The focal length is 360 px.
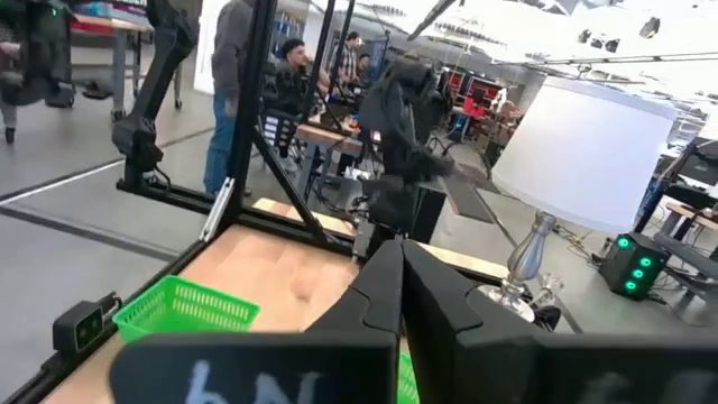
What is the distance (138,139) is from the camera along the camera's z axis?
78.3 centimetres

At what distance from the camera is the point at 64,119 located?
3.412m

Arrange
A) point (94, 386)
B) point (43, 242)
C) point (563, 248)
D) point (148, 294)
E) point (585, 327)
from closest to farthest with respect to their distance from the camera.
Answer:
point (94, 386) → point (148, 294) → point (43, 242) → point (585, 327) → point (563, 248)

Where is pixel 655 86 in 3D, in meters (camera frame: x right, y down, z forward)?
(3.478, -1.311, 4.086)

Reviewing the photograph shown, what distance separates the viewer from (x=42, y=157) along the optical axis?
262.0 centimetres

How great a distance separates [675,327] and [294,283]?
130.70 inches

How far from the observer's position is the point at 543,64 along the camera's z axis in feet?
15.339

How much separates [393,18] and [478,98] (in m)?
1.621

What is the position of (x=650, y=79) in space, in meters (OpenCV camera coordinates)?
(3.431, -1.411, 4.109)

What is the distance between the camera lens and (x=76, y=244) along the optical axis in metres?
1.882

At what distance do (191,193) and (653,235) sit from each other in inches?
145.43

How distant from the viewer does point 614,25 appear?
423.0 centimetres

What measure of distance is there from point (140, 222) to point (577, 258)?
12.261 feet

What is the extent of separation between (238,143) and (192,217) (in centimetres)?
191.1

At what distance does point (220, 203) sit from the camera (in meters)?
0.774

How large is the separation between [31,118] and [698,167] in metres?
5.788

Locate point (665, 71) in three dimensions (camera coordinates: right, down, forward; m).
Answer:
(3.500, -1.454, 3.978)

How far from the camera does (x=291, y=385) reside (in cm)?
3.2

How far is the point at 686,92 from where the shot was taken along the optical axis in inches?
153.51

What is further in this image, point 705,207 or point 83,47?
point 83,47

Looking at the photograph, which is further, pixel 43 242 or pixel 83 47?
pixel 83 47

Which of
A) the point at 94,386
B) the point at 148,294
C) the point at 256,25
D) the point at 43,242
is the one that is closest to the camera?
the point at 94,386

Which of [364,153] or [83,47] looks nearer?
[364,153]
